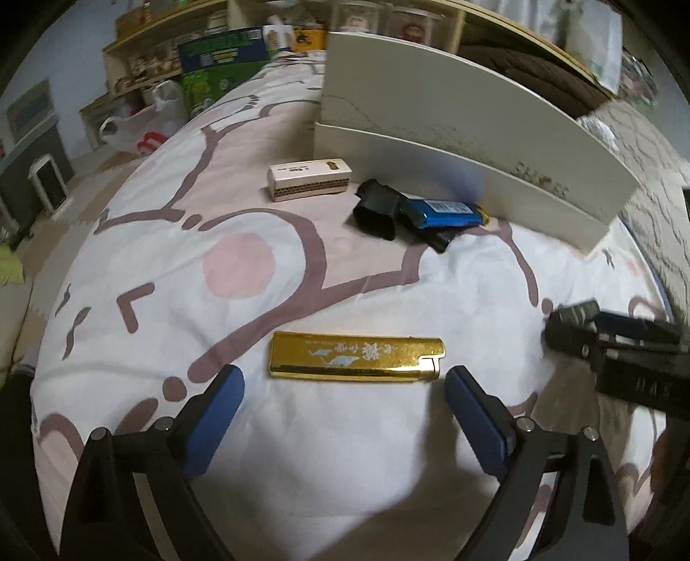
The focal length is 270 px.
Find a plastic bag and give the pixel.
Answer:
[138, 130]

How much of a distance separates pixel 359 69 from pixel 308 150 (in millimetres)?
103

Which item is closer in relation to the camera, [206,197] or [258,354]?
[258,354]

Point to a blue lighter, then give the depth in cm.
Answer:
(449, 212), 15.6 cm

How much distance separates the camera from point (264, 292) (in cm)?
12.9

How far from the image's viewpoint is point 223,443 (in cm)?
8.8

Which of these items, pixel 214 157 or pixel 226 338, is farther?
pixel 214 157

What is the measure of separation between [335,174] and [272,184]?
4.3 cm

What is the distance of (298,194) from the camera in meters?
0.169

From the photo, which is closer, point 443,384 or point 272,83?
point 443,384

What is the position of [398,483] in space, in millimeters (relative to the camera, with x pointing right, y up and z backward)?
(23, -77, -87)

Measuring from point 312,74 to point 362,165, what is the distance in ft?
1.284

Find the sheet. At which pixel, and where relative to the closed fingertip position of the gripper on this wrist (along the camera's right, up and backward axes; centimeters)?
(259, 268), offset (-4.4, 4.9, -0.6)

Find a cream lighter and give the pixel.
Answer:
(352, 357)

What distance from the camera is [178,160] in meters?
0.188

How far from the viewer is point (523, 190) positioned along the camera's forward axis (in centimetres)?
16.6

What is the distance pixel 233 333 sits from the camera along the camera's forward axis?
0.115m

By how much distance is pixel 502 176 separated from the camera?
161 mm

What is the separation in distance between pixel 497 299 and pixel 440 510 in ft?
0.399

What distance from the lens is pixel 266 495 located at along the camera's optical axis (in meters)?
0.079

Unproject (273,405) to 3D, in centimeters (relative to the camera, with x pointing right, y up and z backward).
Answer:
(-2.9, -4.5, -10.1)
